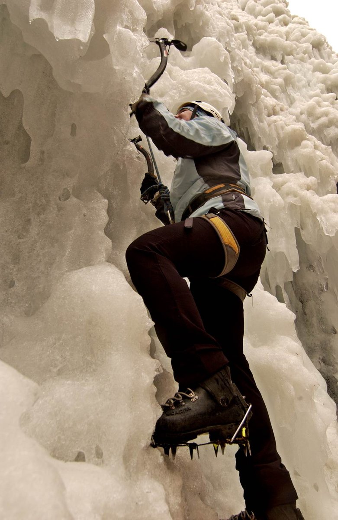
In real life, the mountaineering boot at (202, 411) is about 31 cm long.
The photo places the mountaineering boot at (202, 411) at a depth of 200 cm.
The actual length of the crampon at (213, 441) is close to 32 cm.
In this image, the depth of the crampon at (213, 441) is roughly 208 cm.
